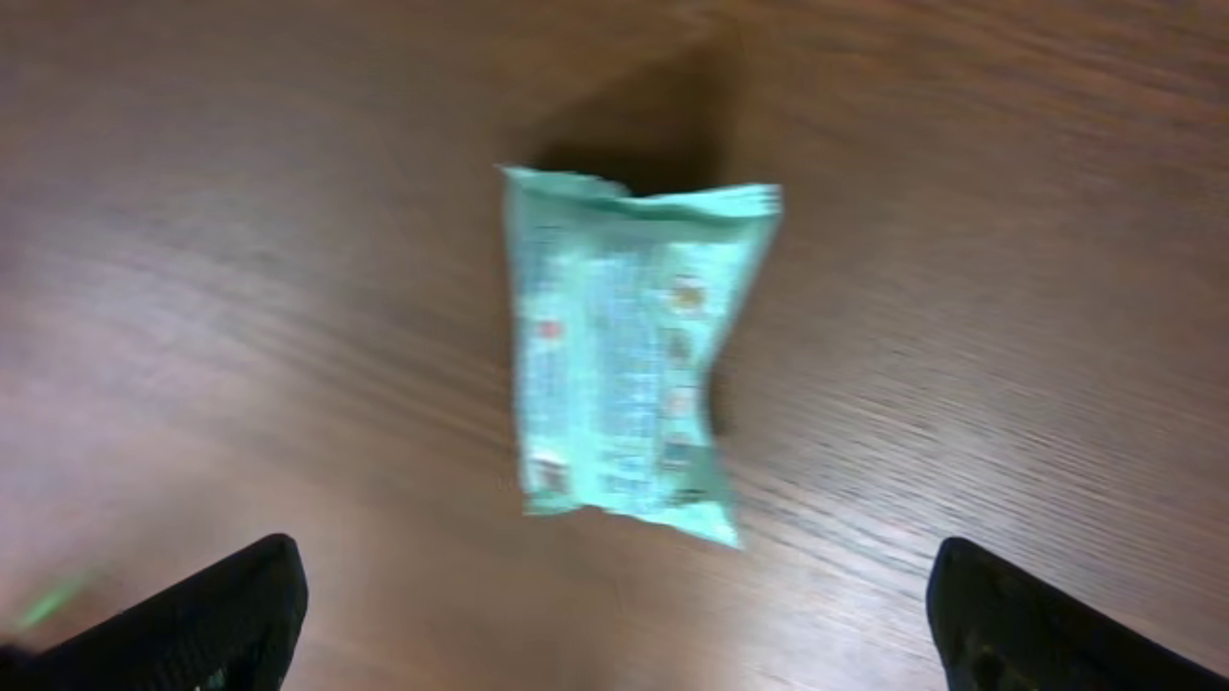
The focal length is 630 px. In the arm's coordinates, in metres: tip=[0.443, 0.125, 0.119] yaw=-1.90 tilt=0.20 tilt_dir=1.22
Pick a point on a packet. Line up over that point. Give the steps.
Packet: at (634, 265)
Going straight down, the gripper lands at: (674, 337)
Gap right in the image ≈ -0.012 m
Gap up in the image ≈ 0.021 m
Image right, in the arm's axes = (cos(yaw), sin(yaw)) = (cos(-1.90), sin(-1.90)) = (-0.323, -0.946)
Image up, in the arm's axes = (-sin(yaw), cos(yaw)) = (0.946, -0.323)
Move = gap right · image right + gap up · image up = -0.012 · (-0.323, -0.946) + 0.021 · (0.946, -0.323) = (0.024, 0.005) m
Goal = tip + move = (0.443, 0.125) + (0.024, 0.005) = (0.467, 0.130) m
Length of the move = √(0.024² + 0.005²) = 0.025 m
Lined up already (within 0.02 m)? 0.025 ≥ 0.02, so no
